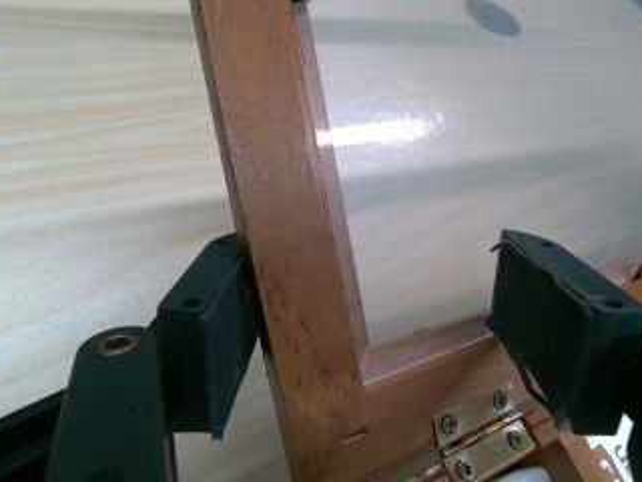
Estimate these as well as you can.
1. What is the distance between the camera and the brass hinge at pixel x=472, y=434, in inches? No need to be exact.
Approx. 3 in
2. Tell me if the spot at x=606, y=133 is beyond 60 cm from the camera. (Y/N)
N
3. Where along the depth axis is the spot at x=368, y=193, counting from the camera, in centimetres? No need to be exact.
Approx. 20 cm
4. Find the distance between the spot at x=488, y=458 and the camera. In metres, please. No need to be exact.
Approx. 0.08 m
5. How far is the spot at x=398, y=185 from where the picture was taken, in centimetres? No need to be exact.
Approx. 20 cm
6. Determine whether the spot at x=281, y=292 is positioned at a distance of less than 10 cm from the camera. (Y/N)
Y
